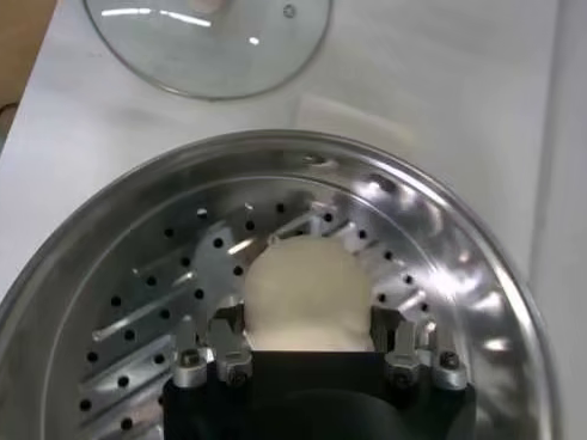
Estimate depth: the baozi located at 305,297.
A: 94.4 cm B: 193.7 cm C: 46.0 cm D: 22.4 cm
D

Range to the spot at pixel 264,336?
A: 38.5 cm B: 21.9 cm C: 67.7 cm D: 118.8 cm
B

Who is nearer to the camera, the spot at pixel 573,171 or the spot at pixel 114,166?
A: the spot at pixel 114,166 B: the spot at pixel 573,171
A

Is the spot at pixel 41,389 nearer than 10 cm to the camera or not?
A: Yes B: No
B

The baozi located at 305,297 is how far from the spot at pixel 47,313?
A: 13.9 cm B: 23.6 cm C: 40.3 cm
A

